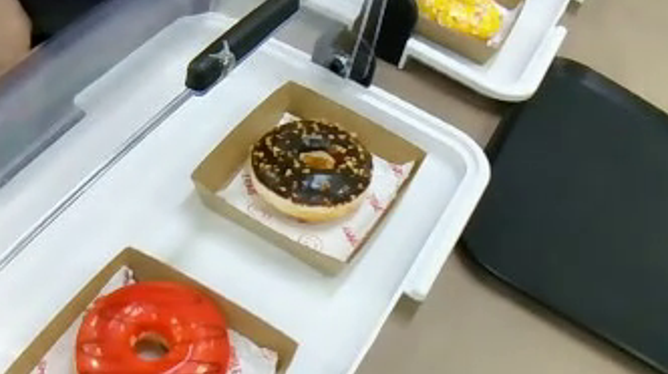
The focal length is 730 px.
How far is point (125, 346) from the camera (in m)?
0.414
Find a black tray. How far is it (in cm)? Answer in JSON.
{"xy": [608, 214], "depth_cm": 61.8}
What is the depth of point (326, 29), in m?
0.605
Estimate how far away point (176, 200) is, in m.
0.525
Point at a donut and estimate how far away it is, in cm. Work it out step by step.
Position in the image: (153, 344)
Endpoints: (75, 354), (230, 354)
Apparent span = 230 − 75 = 155 px
Actual span ≈ 9.1 cm
Distance from the camera = focal length × actual span ÷ apparent span = 730 × 9.1 ÷ 155 = 42.9 cm
